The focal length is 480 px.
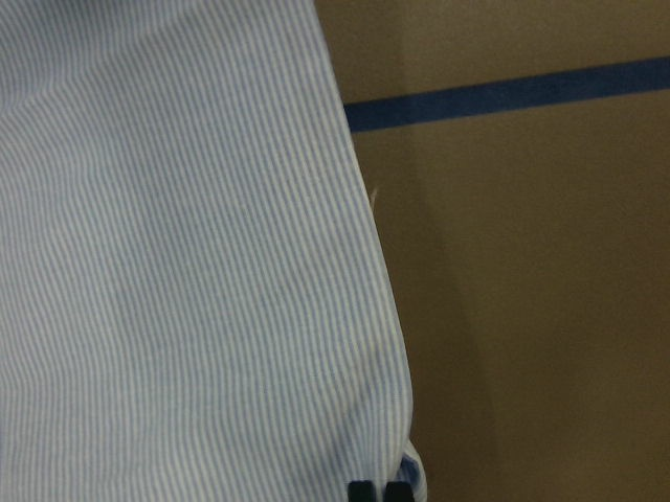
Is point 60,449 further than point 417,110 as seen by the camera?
Yes

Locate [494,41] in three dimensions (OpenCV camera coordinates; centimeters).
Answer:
(5.2, -6.8, 15.8)

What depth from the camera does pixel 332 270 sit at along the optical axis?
163 millimetres

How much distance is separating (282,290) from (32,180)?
0.101 m

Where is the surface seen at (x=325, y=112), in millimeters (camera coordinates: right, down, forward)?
(-4, -45, 160)

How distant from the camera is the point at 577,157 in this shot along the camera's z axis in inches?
6.22

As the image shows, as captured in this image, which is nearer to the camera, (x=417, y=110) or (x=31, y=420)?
(x=417, y=110)

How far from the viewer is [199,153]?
16.8 centimetres

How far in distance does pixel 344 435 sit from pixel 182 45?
0.142 m

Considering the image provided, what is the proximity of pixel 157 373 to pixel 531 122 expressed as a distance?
0.517 feet

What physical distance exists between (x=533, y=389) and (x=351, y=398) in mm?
63

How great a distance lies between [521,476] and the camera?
0.171 metres

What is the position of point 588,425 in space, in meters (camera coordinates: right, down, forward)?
(0.087, 0.061, 0.166)

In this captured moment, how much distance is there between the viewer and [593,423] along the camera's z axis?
0.166m

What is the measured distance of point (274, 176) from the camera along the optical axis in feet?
0.537

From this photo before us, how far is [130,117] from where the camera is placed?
170mm

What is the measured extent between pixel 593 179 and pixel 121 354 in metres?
0.176

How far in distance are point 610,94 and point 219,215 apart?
13.5cm

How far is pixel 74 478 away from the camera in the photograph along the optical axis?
18.2cm

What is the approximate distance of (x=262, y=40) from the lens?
0.525ft
